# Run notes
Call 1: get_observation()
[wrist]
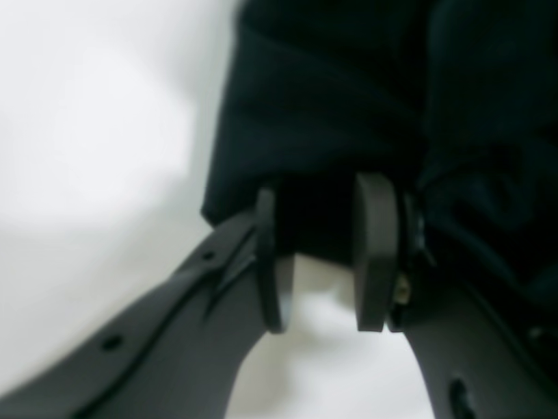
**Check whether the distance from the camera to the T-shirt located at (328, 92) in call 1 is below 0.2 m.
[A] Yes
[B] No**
[A] Yes

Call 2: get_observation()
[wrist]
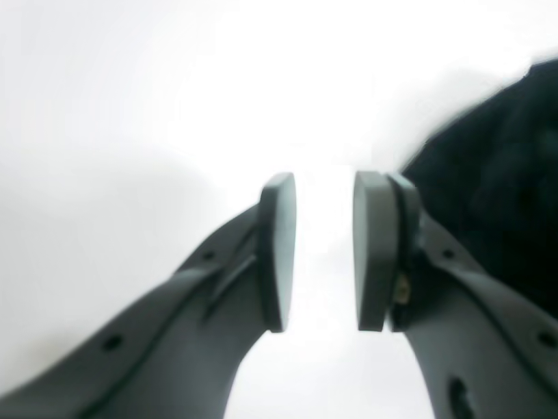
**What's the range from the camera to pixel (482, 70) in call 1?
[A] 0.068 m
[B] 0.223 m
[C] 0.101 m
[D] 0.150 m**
[C] 0.101 m

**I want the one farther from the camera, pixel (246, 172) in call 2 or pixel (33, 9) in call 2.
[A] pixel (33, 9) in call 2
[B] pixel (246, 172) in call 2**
[A] pixel (33, 9) in call 2

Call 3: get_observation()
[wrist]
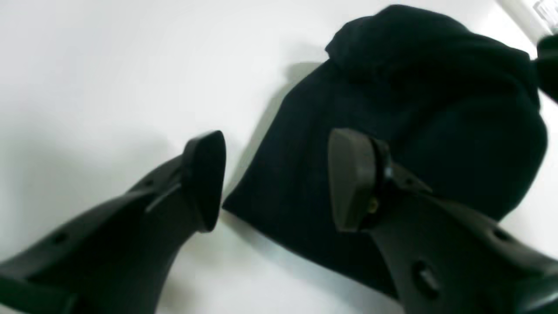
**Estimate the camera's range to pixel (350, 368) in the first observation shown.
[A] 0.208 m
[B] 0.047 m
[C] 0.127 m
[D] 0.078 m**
[C] 0.127 m

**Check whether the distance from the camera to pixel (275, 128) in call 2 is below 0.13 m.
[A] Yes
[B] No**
[B] No

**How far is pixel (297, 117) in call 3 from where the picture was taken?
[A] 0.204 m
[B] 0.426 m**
[A] 0.204 m

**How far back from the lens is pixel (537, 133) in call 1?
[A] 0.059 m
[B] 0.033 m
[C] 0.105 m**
[C] 0.105 m

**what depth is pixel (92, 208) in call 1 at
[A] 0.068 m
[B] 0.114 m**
[B] 0.114 m

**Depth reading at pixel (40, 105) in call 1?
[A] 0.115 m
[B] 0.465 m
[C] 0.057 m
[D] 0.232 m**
[A] 0.115 m

